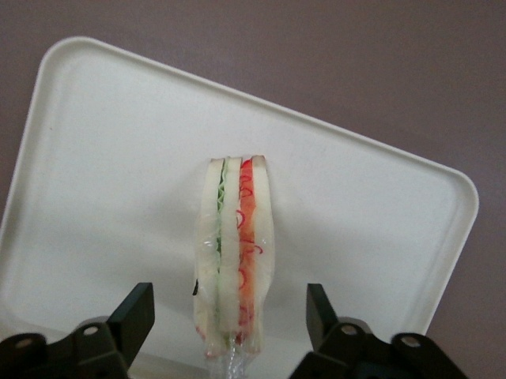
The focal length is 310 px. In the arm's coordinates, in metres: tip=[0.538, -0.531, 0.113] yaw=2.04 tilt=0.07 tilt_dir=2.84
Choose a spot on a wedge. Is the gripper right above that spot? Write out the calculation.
Wedge: at (234, 261)
Spot straight below the gripper: (233, 271)
Gap right in the picture ~ 0.001 m
Gap up in the picture ~ 0.004 m
Picture right, in the arm's axes = (cos(yaw), sin(yaw)) = (cos(2.04), sin(2.04)) = (-0.452, 0.892)
Picture up, in the arm's axes = (-sin(yaw), cos(yaw)) = (-0.892, -0.452)
Move = gap right * picture right + gap up * picture up = 0.001 * (-0.452, 0.892) + 0.004 * (-0.892, -0.452) = (-0.004, -0.001) m
Goal = tip + move = (0.538, -0.531) + (-0.004, -0.001) = (0.534, -0.532) m
Distance to move = sqrt((-0.004)**2 + (-0.001)**2) = 0.004 m
Lined up (within 0.02 m)? 0.004 < 0.02, so yes
